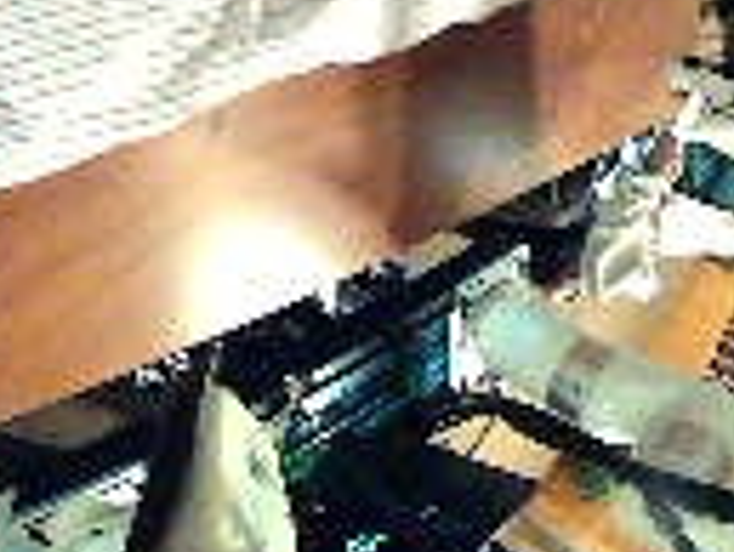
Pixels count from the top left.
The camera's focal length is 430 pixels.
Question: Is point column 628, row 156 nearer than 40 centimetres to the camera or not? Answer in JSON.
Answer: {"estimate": false}

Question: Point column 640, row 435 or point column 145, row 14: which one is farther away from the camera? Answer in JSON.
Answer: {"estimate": "point column 640, row 435"}

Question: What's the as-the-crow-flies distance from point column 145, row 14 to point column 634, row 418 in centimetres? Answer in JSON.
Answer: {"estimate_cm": 46.5}

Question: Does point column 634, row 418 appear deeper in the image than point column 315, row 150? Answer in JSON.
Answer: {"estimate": true}

